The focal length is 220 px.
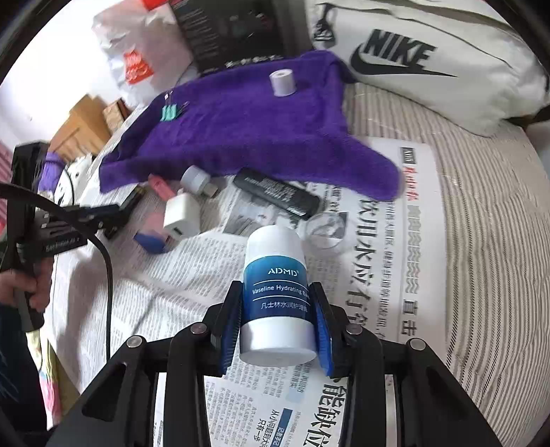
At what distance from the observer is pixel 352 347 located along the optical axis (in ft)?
0.214

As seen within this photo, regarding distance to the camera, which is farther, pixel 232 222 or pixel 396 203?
pixel 232 222

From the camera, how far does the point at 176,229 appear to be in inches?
6.65

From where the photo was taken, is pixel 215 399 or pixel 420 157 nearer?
pixel 215 399

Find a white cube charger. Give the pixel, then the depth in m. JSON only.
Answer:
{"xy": [182, 218], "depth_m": 0.159}

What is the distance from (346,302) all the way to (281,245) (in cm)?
5.8

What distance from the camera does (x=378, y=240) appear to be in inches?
5.49

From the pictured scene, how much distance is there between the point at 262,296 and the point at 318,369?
0.211 ft

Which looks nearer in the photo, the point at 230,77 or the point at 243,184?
the point at 243,184

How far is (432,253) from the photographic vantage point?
12.3 cm

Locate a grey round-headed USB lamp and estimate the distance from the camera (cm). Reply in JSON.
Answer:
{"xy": [198, 179], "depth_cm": 18.6}

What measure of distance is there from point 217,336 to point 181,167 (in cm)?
18.4

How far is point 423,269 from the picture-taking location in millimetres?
120

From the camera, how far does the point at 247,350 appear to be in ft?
0.261

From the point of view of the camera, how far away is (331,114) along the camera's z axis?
0.547 ft

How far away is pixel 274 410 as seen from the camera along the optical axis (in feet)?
0.323

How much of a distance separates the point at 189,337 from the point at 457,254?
17.6 centimetres

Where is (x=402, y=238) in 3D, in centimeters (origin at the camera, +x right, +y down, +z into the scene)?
(9.0, 1.0, 13.4)

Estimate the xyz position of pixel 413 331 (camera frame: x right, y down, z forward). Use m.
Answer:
(0.086, 0.066, 0.102)
